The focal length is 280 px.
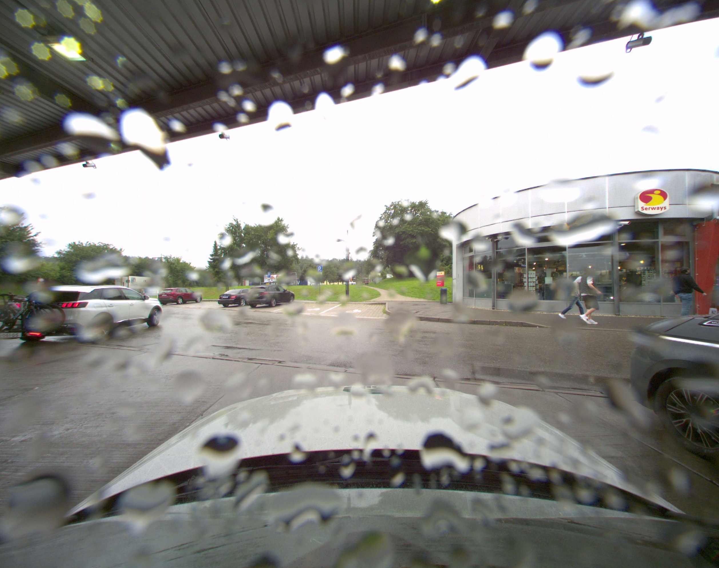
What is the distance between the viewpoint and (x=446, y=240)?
43284 millimetres

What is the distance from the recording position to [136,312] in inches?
381

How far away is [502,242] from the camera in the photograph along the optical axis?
1585 cm

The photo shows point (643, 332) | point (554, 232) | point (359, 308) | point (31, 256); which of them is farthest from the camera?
point (31, 256)

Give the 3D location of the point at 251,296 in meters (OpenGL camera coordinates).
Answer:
(-7.72, -0.89, -19.97)

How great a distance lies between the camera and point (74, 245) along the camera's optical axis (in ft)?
182

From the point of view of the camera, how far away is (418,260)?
140 ft

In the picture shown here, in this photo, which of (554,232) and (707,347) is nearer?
(707,347)

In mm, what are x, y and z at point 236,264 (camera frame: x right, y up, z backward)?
(-23422, 3633, -53375)

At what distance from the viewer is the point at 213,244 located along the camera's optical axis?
1887 inches

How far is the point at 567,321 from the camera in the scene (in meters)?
9.73

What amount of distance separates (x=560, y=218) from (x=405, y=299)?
11.4m

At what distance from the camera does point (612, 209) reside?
34.6 feet

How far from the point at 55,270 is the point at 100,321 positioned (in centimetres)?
6328

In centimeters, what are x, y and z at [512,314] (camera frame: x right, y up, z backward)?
(621, -121, -1120)

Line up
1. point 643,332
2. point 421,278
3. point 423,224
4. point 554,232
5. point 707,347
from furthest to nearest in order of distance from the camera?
point 423,224 > point 421,278 > point 554,232 > point 643,332 > point 707,347

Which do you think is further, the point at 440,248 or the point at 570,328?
the point at 440,248

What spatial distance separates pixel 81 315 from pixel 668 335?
1166cm

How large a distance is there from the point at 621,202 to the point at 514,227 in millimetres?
3640

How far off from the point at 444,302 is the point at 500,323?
25.0 ft

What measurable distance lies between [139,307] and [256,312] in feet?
22.8

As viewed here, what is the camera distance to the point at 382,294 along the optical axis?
1018 inches

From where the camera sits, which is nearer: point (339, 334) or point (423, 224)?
point (339, 334)
